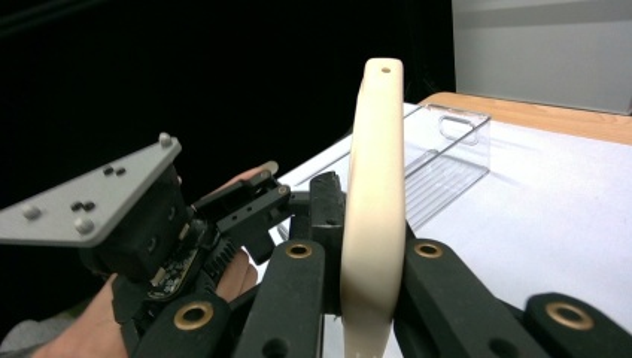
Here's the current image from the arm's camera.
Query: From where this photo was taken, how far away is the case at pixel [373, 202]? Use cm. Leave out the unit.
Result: 7.4
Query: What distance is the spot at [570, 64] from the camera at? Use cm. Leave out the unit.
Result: 126.0
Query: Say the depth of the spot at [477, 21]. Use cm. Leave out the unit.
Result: 147.7
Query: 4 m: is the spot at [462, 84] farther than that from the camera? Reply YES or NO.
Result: NO
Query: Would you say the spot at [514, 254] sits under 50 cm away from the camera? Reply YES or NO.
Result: YES
